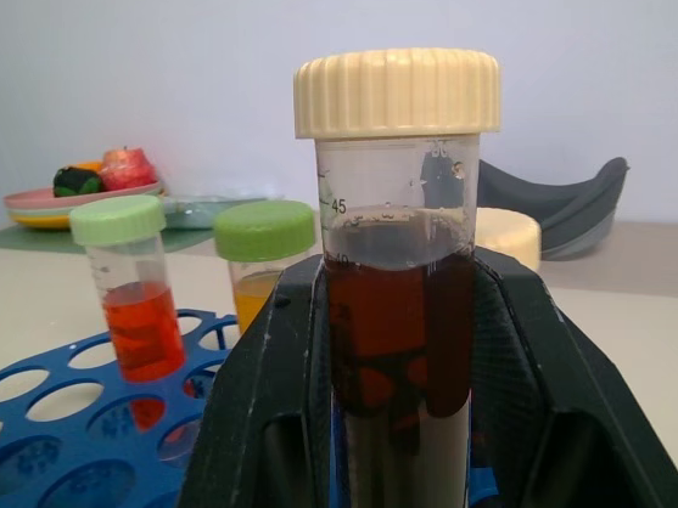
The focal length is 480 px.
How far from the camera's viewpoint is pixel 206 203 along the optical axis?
23.37 inches

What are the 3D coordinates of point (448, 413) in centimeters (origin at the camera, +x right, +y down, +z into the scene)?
(1.9, 2.8, 8.4)

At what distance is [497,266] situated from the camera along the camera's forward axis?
83mm

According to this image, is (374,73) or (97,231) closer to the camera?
(374,73)

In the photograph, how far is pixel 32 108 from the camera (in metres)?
0.79

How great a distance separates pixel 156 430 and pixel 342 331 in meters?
0.12

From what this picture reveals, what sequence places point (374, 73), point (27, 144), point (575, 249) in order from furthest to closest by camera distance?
point (27, 144) > point (575, 249) > point (374, 73)

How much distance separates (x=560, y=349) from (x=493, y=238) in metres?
0.06

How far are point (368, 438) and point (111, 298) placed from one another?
147 mm

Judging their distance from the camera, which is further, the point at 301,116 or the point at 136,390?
the point at 136,390

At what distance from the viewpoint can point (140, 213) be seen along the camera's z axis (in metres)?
0.19

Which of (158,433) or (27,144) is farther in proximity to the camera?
(27,144)

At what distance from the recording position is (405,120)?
0.07 meters

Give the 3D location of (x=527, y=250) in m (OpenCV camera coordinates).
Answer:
(0.047, -0.001, 0.120)

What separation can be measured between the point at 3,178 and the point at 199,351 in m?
0.86

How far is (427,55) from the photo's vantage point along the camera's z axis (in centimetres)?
6.7

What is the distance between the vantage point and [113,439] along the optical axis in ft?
0.56

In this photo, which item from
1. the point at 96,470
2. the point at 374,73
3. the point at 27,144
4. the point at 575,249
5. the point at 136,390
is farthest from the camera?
the point at 27,144

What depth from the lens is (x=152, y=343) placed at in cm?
20.5

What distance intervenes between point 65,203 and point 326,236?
63.8cm

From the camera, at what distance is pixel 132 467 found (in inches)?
6.19

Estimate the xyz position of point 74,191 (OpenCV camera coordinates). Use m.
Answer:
(-0.352, -0.084, 0.642)

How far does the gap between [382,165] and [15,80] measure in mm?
939
